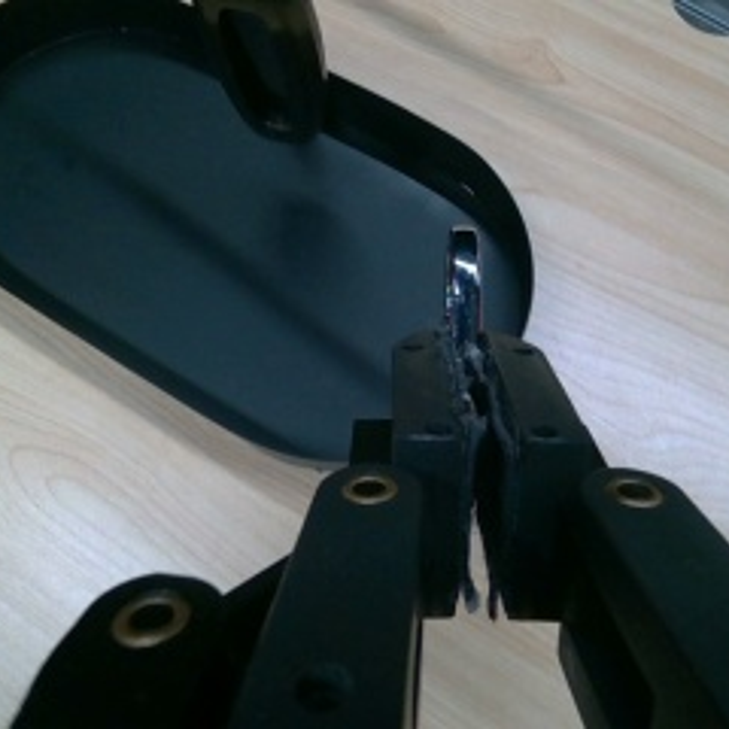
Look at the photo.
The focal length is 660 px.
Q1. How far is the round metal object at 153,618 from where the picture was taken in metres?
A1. 0.075

